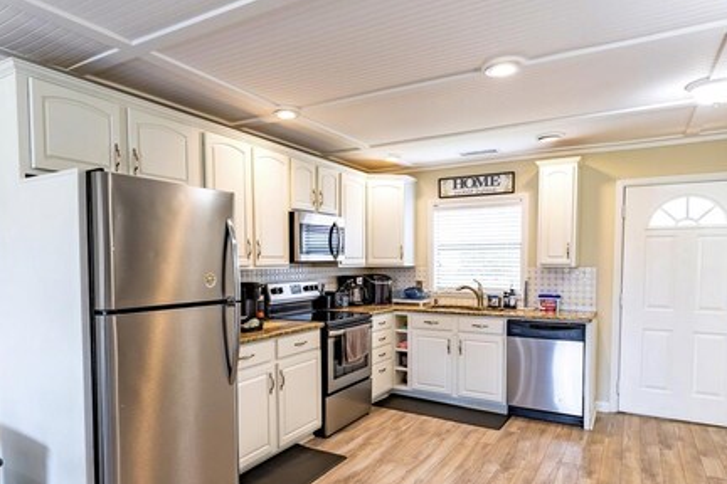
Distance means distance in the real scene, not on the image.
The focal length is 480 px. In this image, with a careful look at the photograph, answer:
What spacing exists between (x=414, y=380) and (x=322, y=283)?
129cm

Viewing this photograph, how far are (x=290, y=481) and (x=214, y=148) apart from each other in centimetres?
218

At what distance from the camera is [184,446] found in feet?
7.04

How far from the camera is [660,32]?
226 cm

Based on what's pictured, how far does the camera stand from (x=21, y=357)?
2049 mm

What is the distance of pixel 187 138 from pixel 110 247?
1.20 m

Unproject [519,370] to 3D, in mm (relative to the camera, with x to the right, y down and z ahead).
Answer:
(1321, 1111, 4074)

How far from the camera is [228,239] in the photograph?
7.93ft

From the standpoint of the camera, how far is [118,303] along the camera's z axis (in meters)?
1.89

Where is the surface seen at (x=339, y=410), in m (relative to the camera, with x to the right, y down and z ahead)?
(-0.20, 1.35, 3.68)

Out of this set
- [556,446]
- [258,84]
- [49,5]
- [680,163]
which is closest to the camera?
[49,5]

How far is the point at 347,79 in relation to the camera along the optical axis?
109 inches

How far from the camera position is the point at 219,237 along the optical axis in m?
2.36

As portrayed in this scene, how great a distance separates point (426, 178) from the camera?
520cm

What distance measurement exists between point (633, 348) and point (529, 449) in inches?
59.9

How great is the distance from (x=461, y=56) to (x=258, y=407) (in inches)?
91.5

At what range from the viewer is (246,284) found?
133 inches

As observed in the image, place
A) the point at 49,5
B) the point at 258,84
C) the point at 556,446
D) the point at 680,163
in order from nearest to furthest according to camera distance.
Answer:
the point at 49,5
the point at 258,84
the point at 556,446
the point at 680,163

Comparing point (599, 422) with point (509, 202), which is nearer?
point (599, 422)

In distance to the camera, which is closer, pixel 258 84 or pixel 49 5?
pixel 49 5

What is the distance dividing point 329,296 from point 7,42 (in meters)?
2.89

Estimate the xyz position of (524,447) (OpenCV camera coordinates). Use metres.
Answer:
(1.17, 1.51, 3.44)
